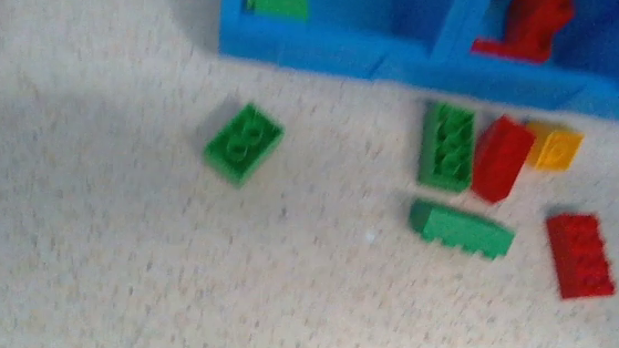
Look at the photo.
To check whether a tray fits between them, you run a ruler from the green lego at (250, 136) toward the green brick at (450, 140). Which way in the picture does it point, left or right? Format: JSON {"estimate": "right"}
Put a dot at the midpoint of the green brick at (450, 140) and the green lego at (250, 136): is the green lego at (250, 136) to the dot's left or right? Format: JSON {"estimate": "left"}
